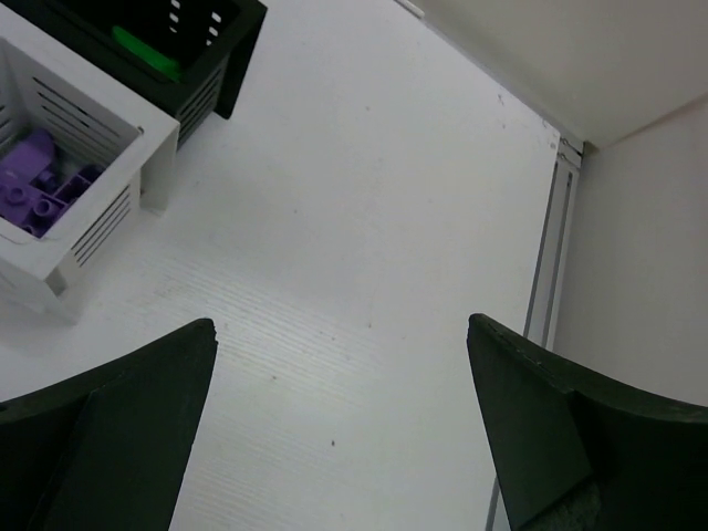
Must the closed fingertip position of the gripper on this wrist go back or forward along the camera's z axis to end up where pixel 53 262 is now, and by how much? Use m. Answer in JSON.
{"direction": "forward", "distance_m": 0.043}

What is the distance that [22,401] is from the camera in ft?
0.264

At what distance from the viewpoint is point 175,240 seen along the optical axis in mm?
346

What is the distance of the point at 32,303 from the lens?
11.36 inches

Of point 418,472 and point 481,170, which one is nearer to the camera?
point 418,472

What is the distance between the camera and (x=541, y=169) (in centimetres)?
57.5

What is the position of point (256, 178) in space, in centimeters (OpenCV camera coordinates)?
(-9.0, -8.0, 39.1)

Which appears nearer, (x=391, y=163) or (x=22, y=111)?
(x=22, y=111)

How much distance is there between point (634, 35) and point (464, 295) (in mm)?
376

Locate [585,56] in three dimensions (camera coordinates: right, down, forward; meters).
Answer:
(0.293, -0.270, 0.552)

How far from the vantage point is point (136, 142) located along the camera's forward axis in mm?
223

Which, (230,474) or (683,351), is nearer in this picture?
(230,474)

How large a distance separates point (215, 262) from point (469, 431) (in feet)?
0.935

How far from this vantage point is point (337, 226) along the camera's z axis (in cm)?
41.5

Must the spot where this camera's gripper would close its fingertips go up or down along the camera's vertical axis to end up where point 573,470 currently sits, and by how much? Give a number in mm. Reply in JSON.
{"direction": "down", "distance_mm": 17}

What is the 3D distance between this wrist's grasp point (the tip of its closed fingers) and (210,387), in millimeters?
220

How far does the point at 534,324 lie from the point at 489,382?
423 mm

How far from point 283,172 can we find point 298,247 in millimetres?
73

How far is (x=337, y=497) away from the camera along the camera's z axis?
350mm

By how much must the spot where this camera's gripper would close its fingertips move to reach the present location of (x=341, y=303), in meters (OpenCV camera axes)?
(-0.008, 0.012, 0.246)

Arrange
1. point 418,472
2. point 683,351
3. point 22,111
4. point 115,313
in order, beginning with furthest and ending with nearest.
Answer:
1. point 683,351
2. point 418,472
3. point 115,313
4. point 22,111

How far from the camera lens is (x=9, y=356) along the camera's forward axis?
0.281 metres

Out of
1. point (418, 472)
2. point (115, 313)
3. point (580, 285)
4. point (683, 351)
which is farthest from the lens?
point (580, 285)

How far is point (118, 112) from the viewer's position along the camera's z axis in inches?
8.77

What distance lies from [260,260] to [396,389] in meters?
0.168

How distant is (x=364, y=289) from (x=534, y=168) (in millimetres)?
315

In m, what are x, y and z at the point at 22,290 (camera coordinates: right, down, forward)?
(-0.194, 0.013, 0.252)
